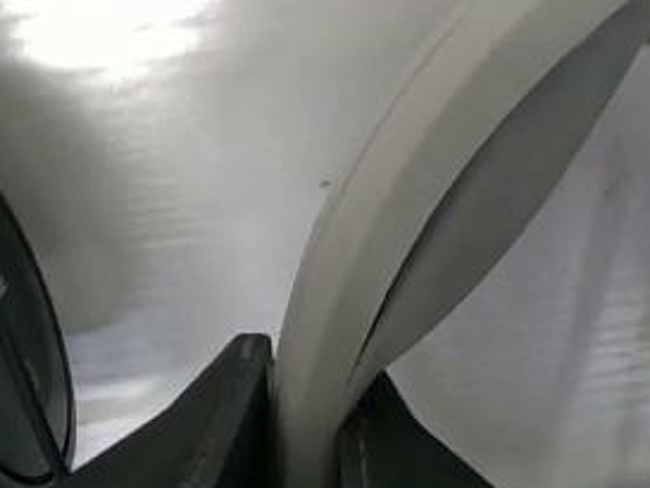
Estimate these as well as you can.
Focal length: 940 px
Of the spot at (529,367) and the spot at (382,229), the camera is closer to the spot at (382,229).
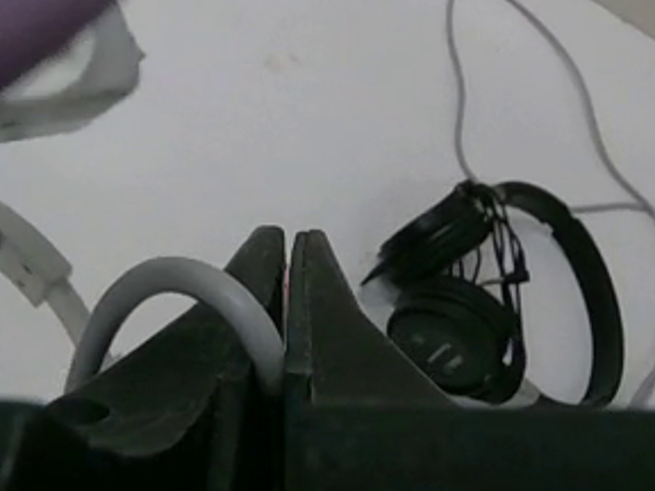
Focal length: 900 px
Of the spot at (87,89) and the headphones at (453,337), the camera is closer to the spot at (87,89).
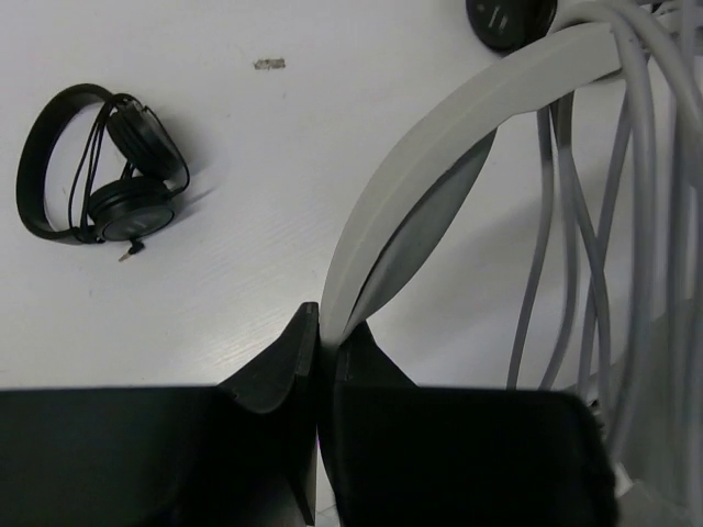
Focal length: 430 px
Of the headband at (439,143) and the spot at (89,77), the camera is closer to the headband at (439,143).
